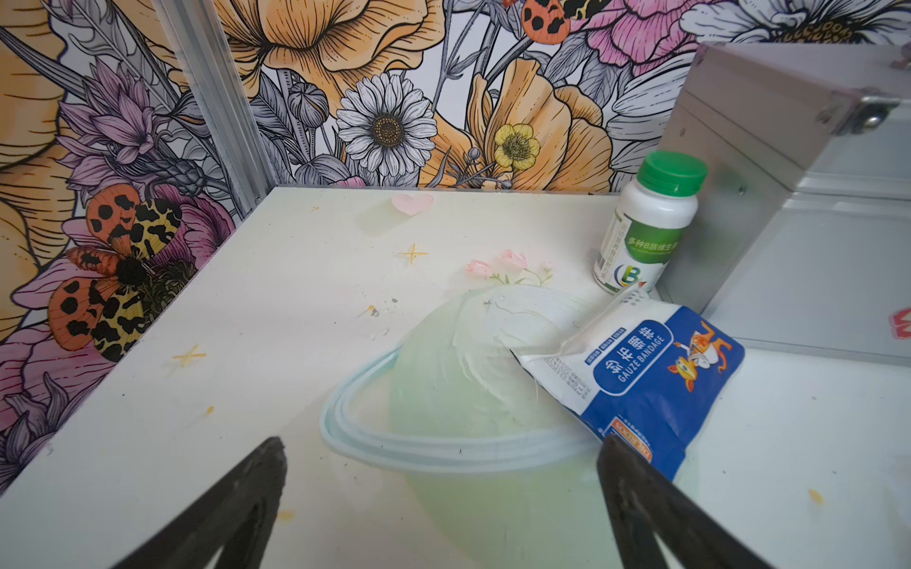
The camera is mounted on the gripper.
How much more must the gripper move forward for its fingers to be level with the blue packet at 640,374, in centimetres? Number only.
8.4
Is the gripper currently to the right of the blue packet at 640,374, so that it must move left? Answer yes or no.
No.
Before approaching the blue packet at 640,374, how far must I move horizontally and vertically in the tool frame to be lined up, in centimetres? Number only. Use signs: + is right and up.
[11.7, -4.9]
